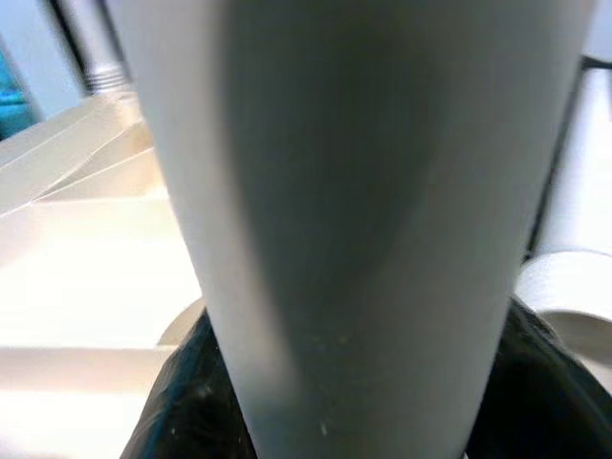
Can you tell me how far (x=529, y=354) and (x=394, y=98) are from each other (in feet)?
0.15

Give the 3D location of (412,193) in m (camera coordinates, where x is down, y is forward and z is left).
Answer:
(-0.004, 0.045, -0.012)

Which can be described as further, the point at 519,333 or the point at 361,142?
the point at 519,333

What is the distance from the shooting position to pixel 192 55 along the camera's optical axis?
4.0 centimetres

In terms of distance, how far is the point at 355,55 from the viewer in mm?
39

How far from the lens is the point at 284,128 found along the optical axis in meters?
0.04

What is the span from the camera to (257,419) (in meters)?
0.06

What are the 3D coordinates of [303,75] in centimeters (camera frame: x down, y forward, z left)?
(-1.5, 3.9, 0.0)

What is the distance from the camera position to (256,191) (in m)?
0.04

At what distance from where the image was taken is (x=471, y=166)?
0.150 feet

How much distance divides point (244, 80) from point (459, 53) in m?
0.02

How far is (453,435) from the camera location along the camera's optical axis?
5.9 centimetres

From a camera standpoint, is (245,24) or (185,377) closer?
(245,24)

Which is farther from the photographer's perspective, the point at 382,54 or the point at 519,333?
the point at 519,333

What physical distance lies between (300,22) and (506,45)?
22mm

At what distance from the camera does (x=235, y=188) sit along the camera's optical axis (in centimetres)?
4.6

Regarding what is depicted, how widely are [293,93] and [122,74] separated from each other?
516mm

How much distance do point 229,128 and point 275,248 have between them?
0.01 metres

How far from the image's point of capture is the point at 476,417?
0.06 metres

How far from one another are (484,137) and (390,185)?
1.2 centimetres

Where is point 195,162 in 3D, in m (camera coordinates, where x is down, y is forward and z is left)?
(-0.008, 0.047, 0.013)
